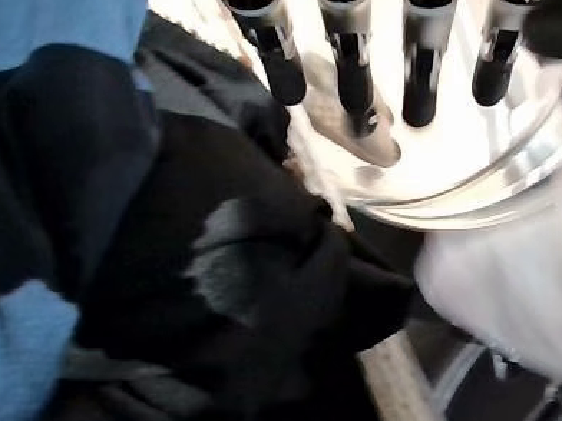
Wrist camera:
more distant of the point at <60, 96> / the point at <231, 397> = point at <231, 397>
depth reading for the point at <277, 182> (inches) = 6.1
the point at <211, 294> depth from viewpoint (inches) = 5.4
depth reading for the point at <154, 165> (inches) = 5.8
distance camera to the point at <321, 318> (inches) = 6.3
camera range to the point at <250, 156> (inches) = 6.1
